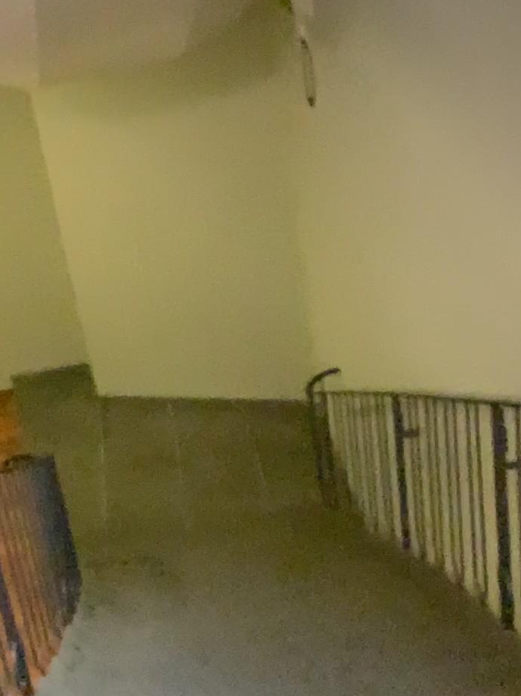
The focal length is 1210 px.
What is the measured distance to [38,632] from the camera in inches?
165

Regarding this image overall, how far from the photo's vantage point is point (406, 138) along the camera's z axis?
4.52 m

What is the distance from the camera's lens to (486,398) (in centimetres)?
426

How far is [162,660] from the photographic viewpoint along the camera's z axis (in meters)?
4.20

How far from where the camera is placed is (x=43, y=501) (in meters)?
4.89

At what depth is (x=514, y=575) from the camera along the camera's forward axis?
3952 millimetres

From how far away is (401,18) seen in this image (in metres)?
4.22
